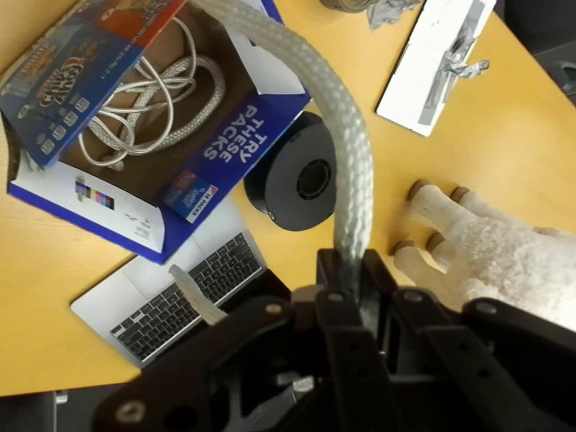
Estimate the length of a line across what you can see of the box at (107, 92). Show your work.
True size: about 25.0 cm
Edges: (44, 35), (222, 198)
Apparent size = sqrt((222 - 44)^2 + (198 - 35)^2) = 241 px
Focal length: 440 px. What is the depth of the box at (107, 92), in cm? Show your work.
Distance = focal length * true size / apparent size = 440 * 25.0 / 241 = 45.6 cm
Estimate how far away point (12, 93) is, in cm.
42.4
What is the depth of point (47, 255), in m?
0.611
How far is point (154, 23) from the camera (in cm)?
33.8
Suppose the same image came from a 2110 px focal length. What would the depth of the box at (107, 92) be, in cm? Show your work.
Distance = focal length * true size / apparent size = 2110 * 25.0 / 241 = 218.9 cm
